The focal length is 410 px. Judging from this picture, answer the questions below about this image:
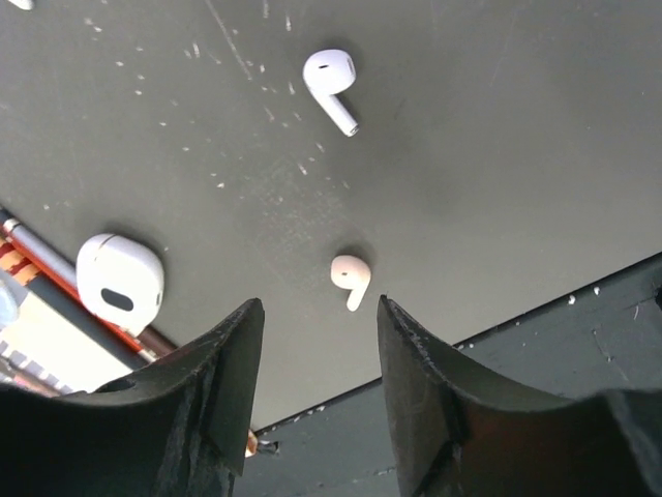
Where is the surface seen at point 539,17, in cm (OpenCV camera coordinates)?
(6.7, -7.5, 12.8)

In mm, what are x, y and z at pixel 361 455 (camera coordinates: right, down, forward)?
(20, 133, 264)

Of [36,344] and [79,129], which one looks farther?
[36,344]

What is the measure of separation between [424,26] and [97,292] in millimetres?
197

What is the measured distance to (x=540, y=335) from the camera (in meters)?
0.19

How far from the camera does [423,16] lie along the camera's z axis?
136mm

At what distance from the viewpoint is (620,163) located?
0.474 ft

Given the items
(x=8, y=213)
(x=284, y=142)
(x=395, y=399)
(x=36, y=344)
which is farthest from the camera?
(x=36, y=344)

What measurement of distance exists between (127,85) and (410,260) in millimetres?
146

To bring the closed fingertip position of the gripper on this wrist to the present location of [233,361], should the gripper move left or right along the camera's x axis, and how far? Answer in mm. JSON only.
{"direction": "left", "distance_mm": 20}

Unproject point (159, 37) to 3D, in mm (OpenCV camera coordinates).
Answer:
(-68, -85, 160)

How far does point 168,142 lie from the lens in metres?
0.18

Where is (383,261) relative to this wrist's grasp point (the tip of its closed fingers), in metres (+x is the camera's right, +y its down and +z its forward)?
(0.028, -0.016, 0.040)

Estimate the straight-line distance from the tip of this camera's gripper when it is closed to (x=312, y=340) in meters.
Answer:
0.08

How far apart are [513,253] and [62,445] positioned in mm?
169

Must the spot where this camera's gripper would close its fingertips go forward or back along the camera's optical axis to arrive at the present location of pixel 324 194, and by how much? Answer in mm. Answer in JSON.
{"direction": "forward", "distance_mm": 29}

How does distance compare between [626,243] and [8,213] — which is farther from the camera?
[8,213]

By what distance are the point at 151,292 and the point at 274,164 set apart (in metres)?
0.10

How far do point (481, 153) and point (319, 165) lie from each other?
2.56 inches

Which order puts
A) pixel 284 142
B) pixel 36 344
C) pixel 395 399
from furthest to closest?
pixel 36 344, pixel 284 142, pixel 395 399

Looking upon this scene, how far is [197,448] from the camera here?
0.07 metres

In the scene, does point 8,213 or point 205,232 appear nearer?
point 205,232

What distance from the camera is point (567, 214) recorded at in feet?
0.52

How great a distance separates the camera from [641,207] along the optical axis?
0.493 feet

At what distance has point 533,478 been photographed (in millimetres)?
46

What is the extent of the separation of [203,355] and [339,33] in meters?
0.12

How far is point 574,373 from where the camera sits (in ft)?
0.63
